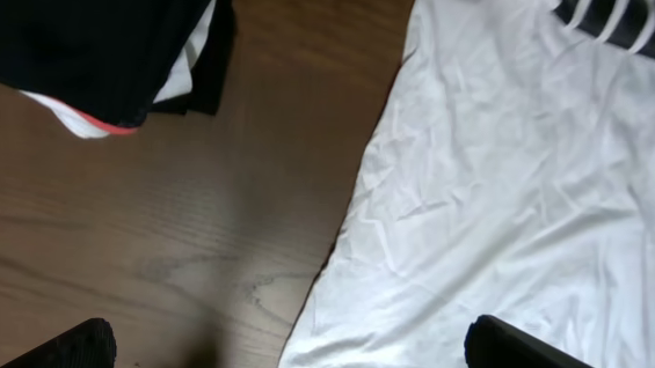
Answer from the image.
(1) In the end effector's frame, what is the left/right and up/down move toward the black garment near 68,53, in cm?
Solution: Left by 13.7 centimeters and up by 5.5 centimeters.
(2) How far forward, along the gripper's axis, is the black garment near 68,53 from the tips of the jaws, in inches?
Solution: Around 7.0 inches.
